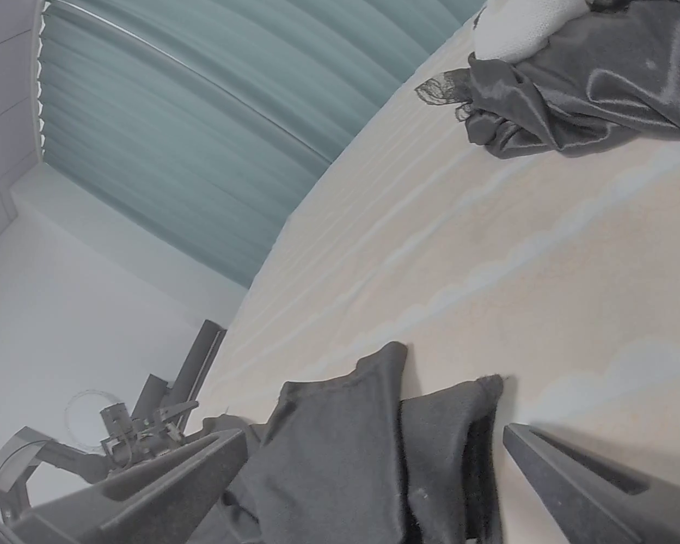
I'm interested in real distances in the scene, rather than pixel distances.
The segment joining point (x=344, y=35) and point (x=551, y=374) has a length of 153.1 centimetres.
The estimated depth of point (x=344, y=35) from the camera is 110.2 centimetres.
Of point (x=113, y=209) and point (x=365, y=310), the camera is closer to point (x=365, y=310).
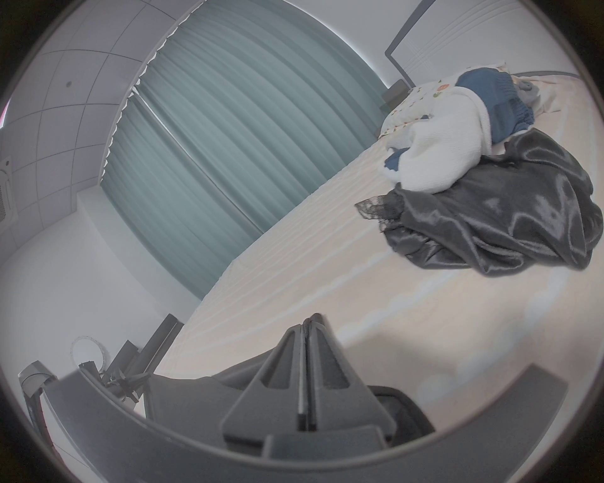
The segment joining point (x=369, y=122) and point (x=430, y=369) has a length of 153.7 centimetres.
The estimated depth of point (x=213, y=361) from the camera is 27.7 centimetres.
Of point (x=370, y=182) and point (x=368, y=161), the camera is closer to point (x=370, y=182).
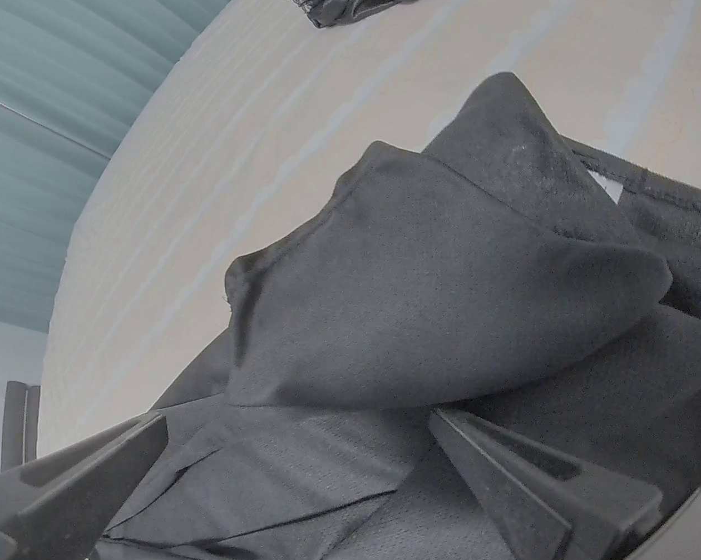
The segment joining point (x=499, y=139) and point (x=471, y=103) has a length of 3.3 centimetres.
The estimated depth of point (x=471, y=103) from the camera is 13.9 centimetres.
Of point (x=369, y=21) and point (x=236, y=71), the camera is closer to point (x=369, y=21).
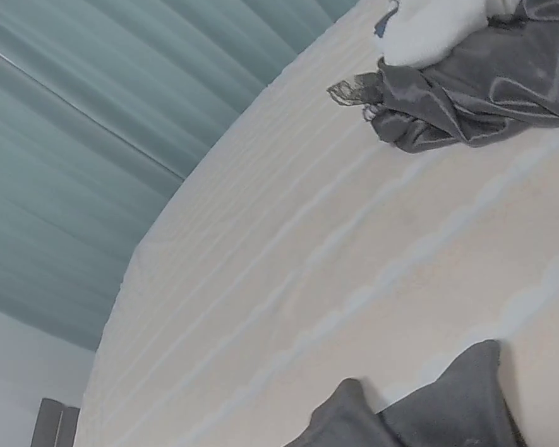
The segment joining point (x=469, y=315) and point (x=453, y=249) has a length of 4.8 centimetres.
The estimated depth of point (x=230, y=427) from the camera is 25.5 centimetres.
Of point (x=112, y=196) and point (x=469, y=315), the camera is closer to point (x=469, y=315).
